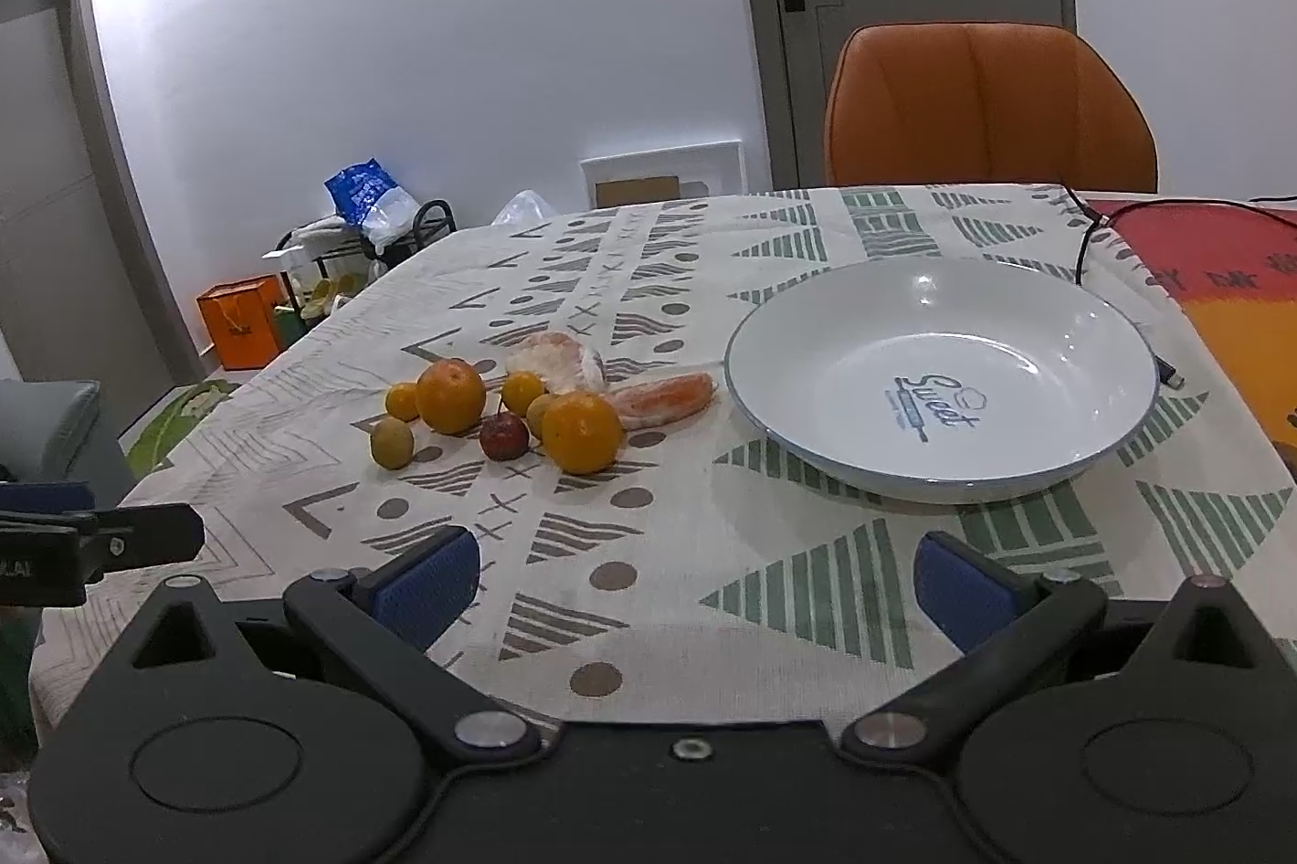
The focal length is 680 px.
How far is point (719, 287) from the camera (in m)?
0.474
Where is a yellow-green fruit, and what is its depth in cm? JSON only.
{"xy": [392, 442], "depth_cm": 34.0}
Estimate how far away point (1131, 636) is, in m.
0.074
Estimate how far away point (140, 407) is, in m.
2.104
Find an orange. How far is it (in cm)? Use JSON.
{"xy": [580, 425], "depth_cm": 31.0}
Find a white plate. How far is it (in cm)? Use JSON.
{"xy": [920, 380], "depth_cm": 33.9}
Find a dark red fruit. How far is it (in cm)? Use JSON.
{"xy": [503, 433], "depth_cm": 33.6}
